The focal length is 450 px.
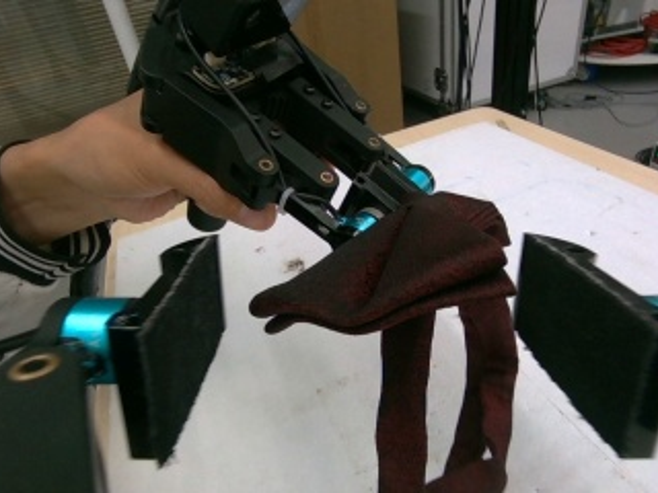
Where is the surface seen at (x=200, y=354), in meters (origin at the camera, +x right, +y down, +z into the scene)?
(-0.026, 0.021, 0.088)

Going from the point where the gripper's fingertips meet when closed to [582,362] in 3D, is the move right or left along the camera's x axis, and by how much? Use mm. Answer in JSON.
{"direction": "right", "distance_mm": 41}

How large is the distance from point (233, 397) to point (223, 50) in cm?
22.5

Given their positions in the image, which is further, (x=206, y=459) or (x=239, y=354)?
(x=239, y=354)

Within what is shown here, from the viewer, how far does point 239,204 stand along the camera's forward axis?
0.181m

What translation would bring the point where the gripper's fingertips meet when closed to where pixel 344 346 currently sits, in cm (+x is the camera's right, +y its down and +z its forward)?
(0.4, 6.7, 21.6)

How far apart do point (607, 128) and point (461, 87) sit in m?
1.145

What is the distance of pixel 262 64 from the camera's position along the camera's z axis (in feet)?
0.614

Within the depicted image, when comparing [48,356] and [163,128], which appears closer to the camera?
[48,356]

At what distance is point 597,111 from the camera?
2.160 metres

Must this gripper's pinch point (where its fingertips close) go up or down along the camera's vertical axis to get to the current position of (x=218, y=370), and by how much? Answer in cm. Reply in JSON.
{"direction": "down", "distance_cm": 8.5}

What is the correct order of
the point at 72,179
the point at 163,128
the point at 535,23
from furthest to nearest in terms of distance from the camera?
the point at 535,23
the point at 72,179
the point at 163,128

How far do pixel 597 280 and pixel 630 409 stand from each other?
0.022 metres

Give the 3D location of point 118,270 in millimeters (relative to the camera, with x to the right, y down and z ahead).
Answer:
(-220, 25, 462)

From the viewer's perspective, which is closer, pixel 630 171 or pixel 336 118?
pixel 336 118

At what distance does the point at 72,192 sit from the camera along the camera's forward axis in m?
0.215

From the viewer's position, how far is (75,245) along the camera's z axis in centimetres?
26.0

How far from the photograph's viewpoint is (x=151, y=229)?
524 millimetres

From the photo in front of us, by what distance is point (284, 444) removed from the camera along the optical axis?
272mm

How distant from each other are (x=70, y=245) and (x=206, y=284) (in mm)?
207

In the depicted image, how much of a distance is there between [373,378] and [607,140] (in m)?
2.054

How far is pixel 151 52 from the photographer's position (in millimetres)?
173

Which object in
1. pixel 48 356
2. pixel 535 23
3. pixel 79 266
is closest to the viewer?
pixel 48 356

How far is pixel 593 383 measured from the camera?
8.3 cm

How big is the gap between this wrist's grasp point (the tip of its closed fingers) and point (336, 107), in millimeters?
108

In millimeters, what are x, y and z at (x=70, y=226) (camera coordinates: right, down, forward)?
(-142, -11, 243)

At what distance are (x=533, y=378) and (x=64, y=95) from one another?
2520mm
